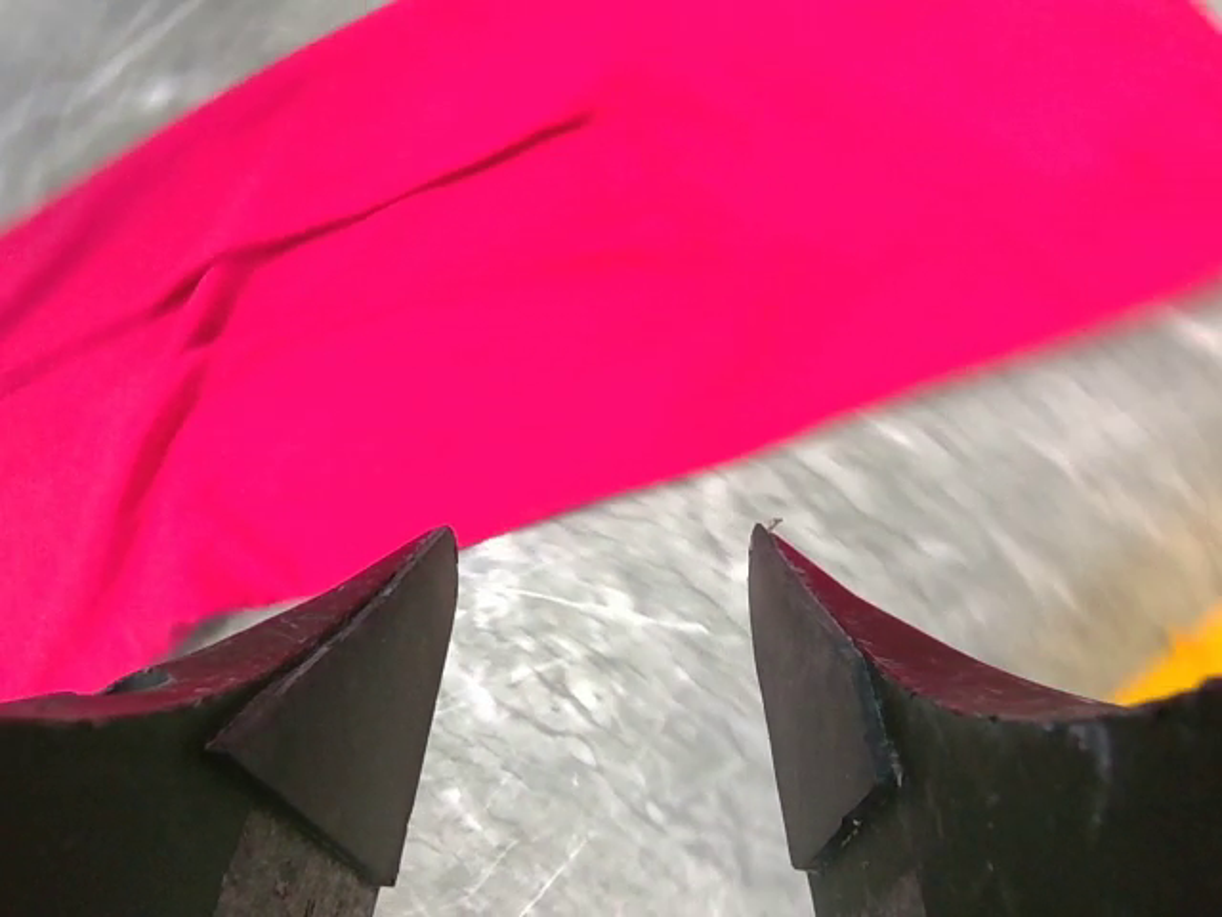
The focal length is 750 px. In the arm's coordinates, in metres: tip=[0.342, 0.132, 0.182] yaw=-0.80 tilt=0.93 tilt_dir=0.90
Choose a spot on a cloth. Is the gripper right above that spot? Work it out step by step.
Cloth: at (499, 266)
Where the gripper would land: (688, 515)
Offset right in the image ≈ -0.081 m
Offset up in the image ≈ 0.107 m
Image right, in the arm's axes = (cos(yaw), sin(yaw)) = (cos(-0.80), sin(-0.80)) = (0.697, -0.717)
Image up, in the arm's axes = (-sin(yaw), cos(yaw)) = (0.717, 0.697)
Move = offset right · image right + offset up · image up = -0.081 · (0.697, -0.717) + 0.107 · (0.717, 0.697) = (0.020, 0.133) m
Goal = tip + move = (0.342, 0.132) + (0.020, 0.133) = (0.362, 0.265) m
Length of the move = √(0.020² + 0.133²) = 0.134 m
Lined up (within 0.02 m)? 0.134 ≥ 0.02, so no
